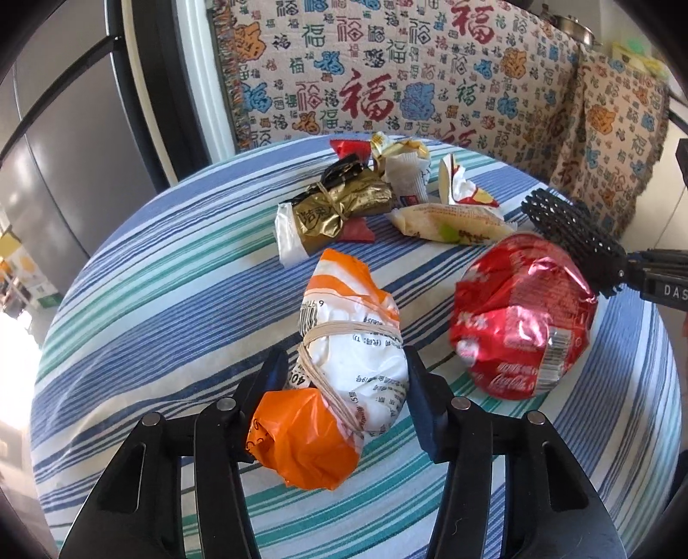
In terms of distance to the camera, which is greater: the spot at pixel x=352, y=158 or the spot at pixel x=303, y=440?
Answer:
The spot at pixel x=352, y=158.
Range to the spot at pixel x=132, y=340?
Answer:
12.6 centimetres.
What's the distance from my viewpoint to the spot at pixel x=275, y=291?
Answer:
15.0 centimetres.
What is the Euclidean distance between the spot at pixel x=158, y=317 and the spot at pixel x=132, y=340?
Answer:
2.5 centimetres.
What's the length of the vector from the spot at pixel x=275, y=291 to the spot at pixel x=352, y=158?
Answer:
9.3 centimetres.
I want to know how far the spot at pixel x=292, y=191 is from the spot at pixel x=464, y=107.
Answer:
51.7 centimetres.
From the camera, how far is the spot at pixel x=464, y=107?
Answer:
46.3 centimetres.
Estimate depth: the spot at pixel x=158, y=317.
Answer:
13.8 centimetres.
